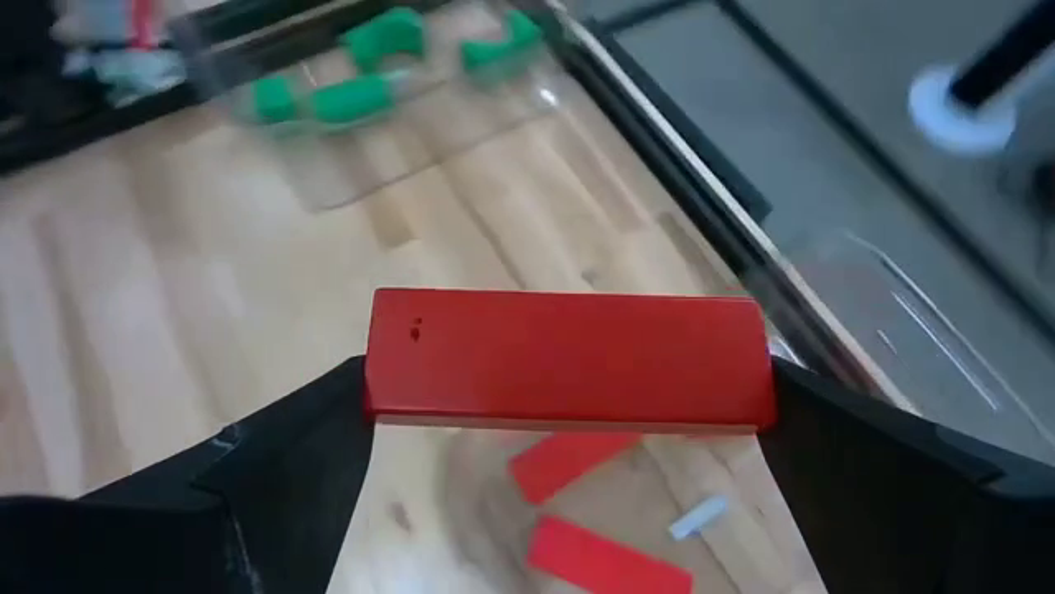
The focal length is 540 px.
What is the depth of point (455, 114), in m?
0.438
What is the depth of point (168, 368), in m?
0.348
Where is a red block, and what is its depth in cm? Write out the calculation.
Location: (485, 357)
Opposite edges: (368, 356), (768, 367)
Span in the image = √((768 - 368)² + (367 - 356)²) = 400 px
True span ≈ 7.2 cm
Depth = focal length × true span / span in the image = 540 × 7.2 / 400 = 9.7 cm
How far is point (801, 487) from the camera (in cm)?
9.0
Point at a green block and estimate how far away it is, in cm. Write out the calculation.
Location: (389, 35)
Opposite edges: (349, 51), (422, 27)
Span in the image = √((422 - 349)² + (51 - 27)²) = 77 px
True span ≈ 6.2 cm
Depth = focal length × true span / span in the image = 540 × 6.2 / 77 = 43.5 cm
